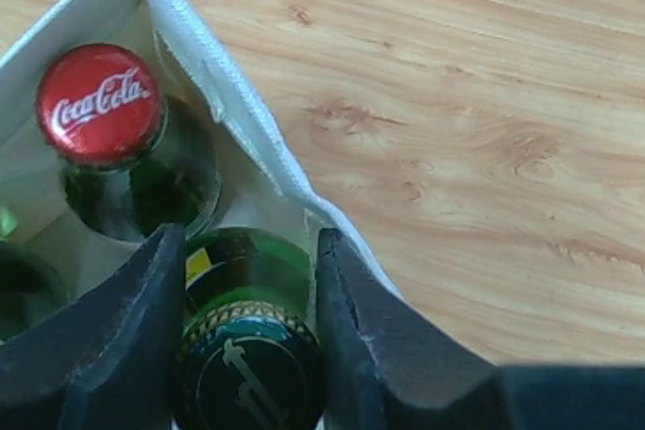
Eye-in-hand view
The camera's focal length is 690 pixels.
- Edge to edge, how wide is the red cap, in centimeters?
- 2.6 cm
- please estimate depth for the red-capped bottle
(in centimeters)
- 14.6 cm
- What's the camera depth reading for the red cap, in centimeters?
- 14.4 cm
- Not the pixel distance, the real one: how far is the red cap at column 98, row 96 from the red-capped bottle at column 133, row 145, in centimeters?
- 1.3 cm
